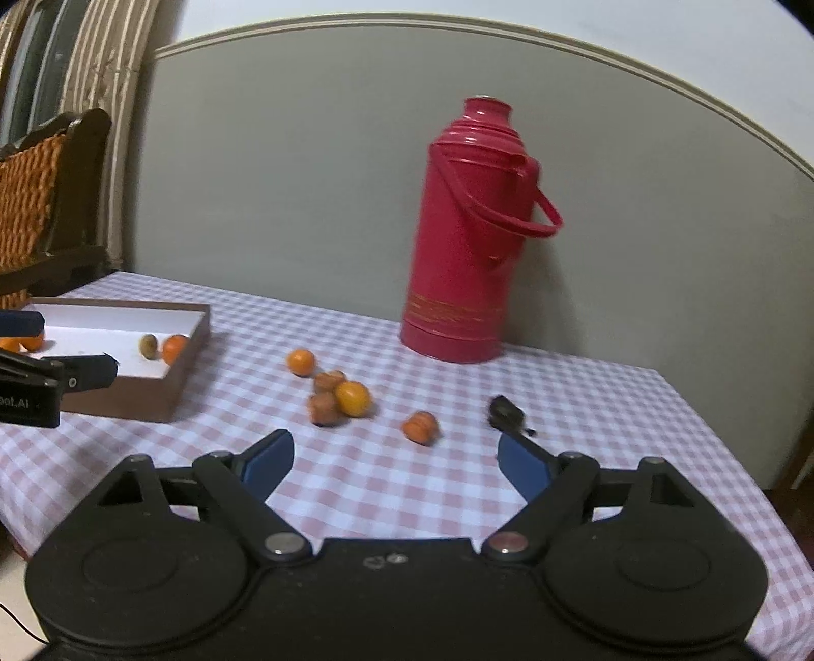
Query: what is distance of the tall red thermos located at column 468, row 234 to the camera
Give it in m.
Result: Close to 0.455 m.
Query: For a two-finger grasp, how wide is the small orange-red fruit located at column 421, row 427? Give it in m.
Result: About 0.034 m across.
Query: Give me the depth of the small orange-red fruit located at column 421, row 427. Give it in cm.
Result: That's 32.4 cm.
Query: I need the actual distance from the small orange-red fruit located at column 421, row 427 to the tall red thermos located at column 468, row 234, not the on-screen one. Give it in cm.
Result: That's roughly 25.5 cm.
